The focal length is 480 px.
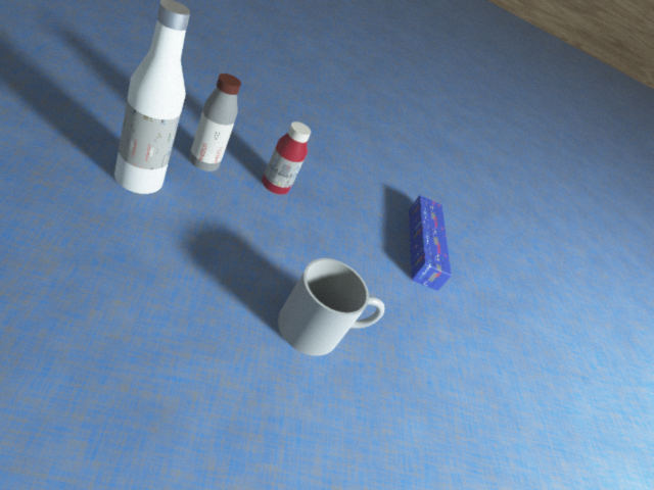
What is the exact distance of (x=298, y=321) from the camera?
1.727 ft

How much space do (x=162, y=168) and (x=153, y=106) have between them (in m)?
0.097

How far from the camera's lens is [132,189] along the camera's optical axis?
61.0cm

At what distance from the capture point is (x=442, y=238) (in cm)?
77.1

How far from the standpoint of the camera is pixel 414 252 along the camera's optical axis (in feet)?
2.484

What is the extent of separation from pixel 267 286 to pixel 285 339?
0.255ft

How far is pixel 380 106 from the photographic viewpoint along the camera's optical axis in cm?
113.2

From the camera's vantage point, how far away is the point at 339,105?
1043mm

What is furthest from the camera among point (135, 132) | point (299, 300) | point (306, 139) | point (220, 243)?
point (306, 139)

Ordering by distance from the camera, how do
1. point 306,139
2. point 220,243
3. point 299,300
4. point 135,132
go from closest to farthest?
point 299,300 → point 135,132 → point 220,243 → point 306,139

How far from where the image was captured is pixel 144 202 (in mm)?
608

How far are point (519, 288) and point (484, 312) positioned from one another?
5.17 inches

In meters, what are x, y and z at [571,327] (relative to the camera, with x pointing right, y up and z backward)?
(0.418, -0.140, -0.820)

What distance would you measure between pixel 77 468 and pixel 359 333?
1.099ft

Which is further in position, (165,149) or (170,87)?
(165,149)

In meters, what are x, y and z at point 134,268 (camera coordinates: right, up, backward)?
(-0.214, -0.027, -0.533)

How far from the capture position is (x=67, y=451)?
0.387 meters

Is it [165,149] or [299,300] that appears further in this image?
[165,149]

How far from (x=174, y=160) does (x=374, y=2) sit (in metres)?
1.396

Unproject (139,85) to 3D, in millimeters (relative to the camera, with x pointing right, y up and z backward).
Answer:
(-204, 174, -524)

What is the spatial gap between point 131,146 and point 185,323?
0.224 meters

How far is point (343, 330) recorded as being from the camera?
1.741ft
